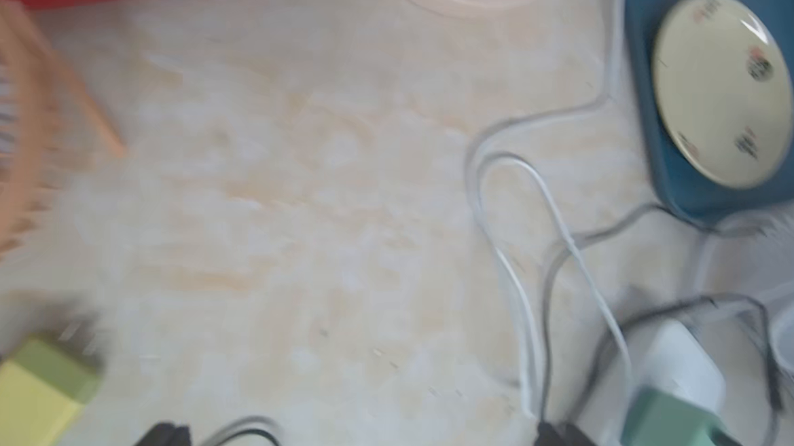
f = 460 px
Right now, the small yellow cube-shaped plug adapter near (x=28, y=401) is 18.5 cm from the gripper tips.
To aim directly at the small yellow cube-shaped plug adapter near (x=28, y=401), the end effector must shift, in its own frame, down.
